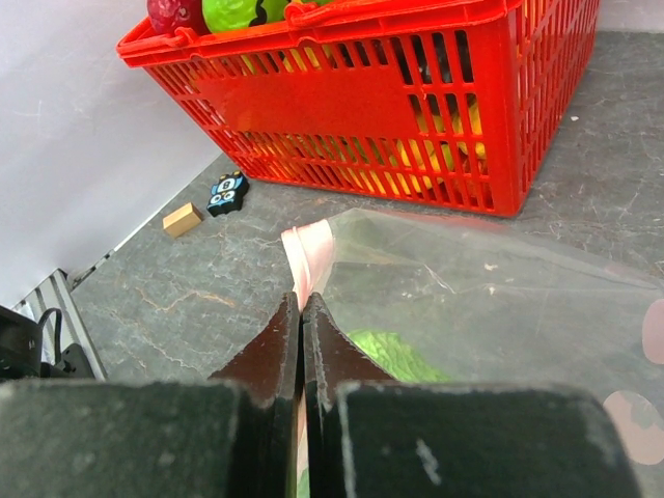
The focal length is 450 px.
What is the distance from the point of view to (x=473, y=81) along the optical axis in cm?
30.9

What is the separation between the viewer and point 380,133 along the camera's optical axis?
40.3 cm

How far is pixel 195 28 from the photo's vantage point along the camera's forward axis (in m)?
0.430

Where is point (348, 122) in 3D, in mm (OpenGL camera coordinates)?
(14, 115, -412)

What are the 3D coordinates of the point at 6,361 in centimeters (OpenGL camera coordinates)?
(-30.7, -10.7, -40.4)

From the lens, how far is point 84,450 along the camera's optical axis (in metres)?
0.030

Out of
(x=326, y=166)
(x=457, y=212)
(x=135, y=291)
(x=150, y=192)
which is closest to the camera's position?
(x=457, y=212)

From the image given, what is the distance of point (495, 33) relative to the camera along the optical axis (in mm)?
271

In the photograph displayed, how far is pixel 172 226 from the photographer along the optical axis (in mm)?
629

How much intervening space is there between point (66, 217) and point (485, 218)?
2.081 feet

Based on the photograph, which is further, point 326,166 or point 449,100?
point 326,166

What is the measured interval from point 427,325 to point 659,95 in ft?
1.076

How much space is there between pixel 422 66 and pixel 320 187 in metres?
0.255

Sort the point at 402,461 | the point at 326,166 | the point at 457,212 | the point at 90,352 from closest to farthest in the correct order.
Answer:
1. the point at 402,461
2. the point at 457,212
3. the point at 326,166
4. the point at 90,352

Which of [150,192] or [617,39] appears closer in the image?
[617,39]

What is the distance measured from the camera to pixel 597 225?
1.301 feet

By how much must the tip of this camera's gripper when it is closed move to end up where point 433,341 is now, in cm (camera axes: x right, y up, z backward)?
(9.8, -6.4, -24.8)

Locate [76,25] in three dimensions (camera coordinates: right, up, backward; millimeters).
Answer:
(-361, 316, -609)

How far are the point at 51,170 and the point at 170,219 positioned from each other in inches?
8.44

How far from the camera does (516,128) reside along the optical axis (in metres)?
0.340

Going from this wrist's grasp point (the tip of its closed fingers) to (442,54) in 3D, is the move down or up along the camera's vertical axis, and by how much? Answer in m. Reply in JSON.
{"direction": "up", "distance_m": 0.147}

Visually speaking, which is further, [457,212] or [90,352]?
[90,352]

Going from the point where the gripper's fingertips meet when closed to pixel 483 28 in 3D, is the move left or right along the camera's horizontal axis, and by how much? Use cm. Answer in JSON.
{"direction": "right", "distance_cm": 10.0}

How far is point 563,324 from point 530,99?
0.586 feet

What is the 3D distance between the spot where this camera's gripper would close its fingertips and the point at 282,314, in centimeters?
2.9

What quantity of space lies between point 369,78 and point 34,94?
1.735 feet

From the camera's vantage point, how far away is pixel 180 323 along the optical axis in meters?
0.530
